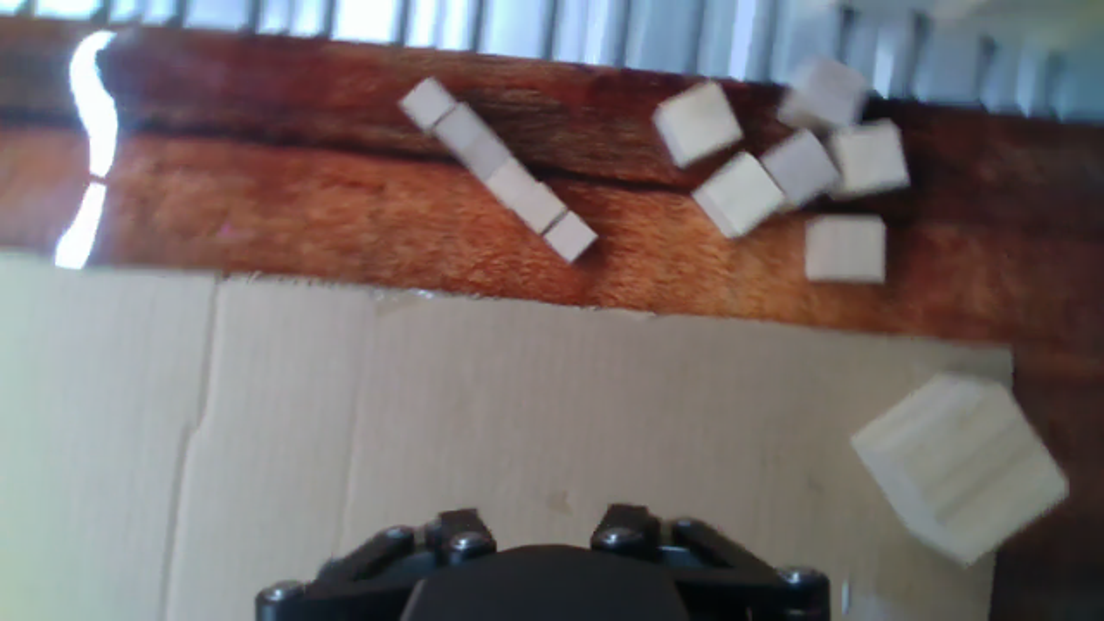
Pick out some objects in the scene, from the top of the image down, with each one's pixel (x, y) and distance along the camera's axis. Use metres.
1. small wooden cube: [823, 94]; 0.397 m
2. small wooden cube: [428, 102]; 0.404 m
3. small wooden cube: [697, 123]; 0.398 m
4. small wooden cube: [461, 130]; 0.407 m
5. small wooden cube: [868, 157]; 0.399 m
6. small wooden cube: [801, 166]; 0.398 m
7. small wooden cube: [742, 194]; 0.398 m
8. small wooden cube: [540, 207]; 0.405 m
9. small wooden cube: [570, 237]; 0.406 m
10. small wooden cube: [844, 249]; 0.400 m
11. cardboard sheet: [180, 447]; 0.412 m
12. small wooden cube: [958, 461]; 0.371 m

